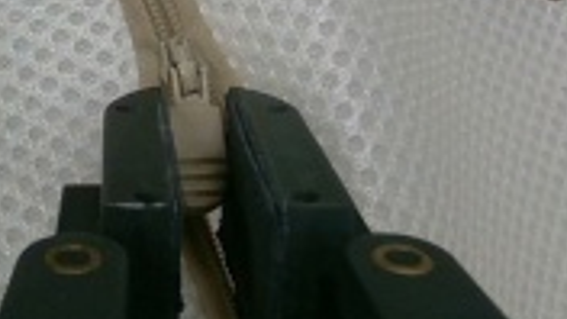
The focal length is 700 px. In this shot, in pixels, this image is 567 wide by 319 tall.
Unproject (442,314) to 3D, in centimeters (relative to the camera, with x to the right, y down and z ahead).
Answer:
(1.3, 1.3, 6.6)

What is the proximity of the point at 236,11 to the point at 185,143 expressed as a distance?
2.4 cm

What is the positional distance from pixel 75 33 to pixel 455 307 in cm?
6.1

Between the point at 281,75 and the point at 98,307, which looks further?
the point at 281,75

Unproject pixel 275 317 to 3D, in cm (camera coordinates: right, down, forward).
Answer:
(-0.1, 1.7, 7.7)

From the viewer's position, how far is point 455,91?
0.483ft

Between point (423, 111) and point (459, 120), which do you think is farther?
point (459, 120)

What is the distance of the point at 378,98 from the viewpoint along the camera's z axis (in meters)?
0.125

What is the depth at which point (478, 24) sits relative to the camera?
15.5 centimetres

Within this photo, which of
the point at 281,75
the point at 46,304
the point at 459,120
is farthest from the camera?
the point at 459,120

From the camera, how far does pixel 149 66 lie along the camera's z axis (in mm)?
96

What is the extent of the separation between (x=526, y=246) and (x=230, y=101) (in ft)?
0.213

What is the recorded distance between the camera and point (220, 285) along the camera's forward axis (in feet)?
0.312

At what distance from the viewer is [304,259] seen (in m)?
0.076

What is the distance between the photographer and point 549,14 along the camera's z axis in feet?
0.519

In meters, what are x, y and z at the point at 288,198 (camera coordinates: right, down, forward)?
(0.000, 0.004, 0.075)

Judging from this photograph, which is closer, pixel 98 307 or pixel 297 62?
pixel 98 307

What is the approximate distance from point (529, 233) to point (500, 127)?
2.6cm

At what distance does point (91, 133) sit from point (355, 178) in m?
0.038

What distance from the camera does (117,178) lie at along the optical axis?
76 millimetres

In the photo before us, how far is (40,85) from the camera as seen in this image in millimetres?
93

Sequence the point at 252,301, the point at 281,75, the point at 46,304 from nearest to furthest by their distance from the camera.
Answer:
the point at 46,304
the point at 252,301
the point at 281,75
